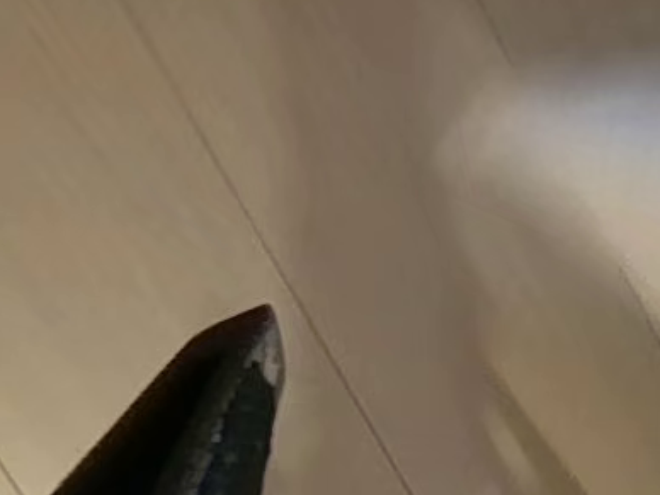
sensor-to-surface at (x=517, y=446) distance: 72.9 cm
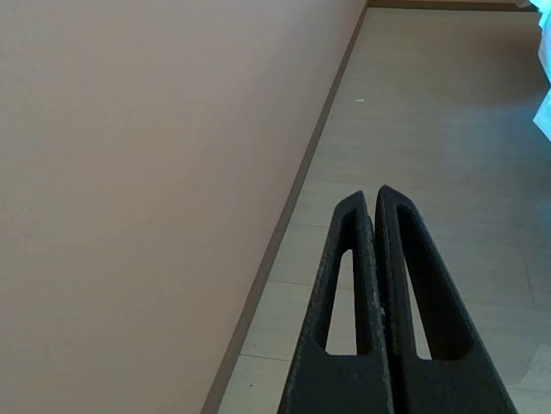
sensor-to-surface at (x=1, y=298) distance: 39.3 cm
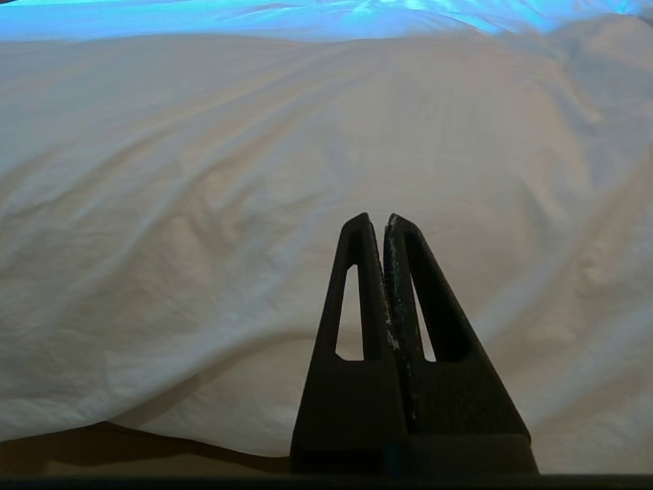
sensor-to-surface at (x=549, y=203) distance: 33.6 cm
